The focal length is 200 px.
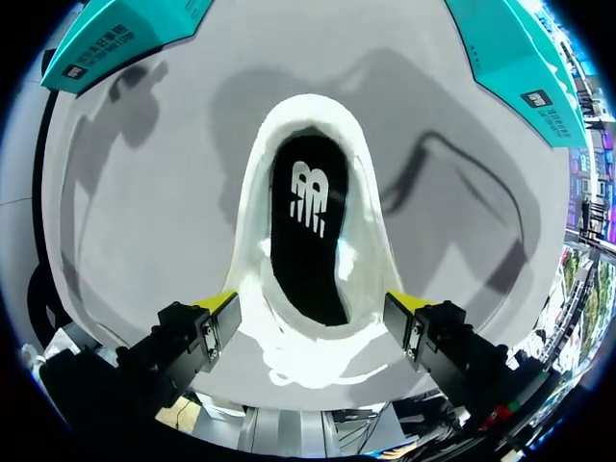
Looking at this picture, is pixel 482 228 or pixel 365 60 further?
pixel 482 228

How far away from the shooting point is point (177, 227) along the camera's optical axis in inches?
7.79

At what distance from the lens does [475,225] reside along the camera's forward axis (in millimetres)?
216

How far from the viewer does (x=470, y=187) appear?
20.6cm

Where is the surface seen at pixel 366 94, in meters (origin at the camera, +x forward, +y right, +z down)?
(0.183, 0.057, -0.136)

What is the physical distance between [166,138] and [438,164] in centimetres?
32.0

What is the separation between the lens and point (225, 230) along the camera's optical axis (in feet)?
0.661

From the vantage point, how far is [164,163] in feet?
0.603

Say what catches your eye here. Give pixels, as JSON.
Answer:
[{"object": "insole", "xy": [306, 221]}]

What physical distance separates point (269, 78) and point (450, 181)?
0.239 metres

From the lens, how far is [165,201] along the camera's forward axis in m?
0.192

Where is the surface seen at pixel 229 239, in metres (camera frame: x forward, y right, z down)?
(0.203, -0.088, 0.018)

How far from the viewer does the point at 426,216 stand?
0.687ft

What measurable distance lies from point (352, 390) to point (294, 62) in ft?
1.576

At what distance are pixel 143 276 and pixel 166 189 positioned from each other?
0.134 meters

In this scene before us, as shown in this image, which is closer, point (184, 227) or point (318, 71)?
point (318, 71)

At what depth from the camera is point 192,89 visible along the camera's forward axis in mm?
170

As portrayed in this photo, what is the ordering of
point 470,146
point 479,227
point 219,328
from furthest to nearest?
point 479,227 → point 470,146 → point 219,328
